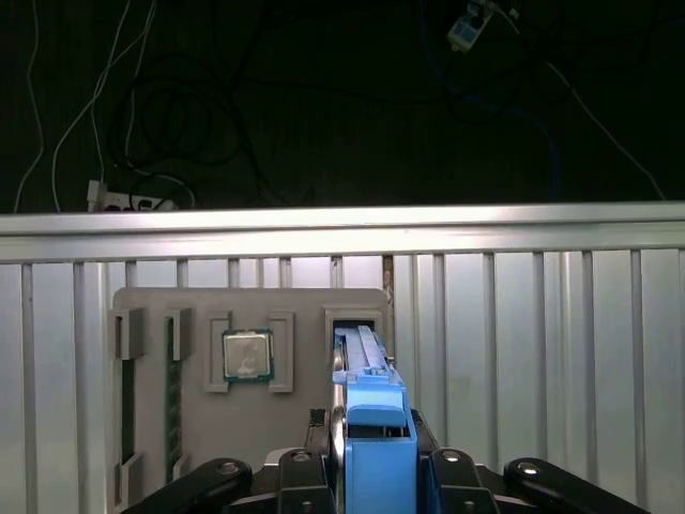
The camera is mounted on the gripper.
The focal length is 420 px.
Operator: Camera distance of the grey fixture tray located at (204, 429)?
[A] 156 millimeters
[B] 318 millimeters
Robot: B
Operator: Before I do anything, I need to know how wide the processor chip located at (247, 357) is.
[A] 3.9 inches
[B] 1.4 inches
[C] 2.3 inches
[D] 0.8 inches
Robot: B
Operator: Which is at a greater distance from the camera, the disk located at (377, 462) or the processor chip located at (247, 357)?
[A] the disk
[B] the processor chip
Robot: B
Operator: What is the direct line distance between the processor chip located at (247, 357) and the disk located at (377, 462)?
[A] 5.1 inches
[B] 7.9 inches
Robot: B
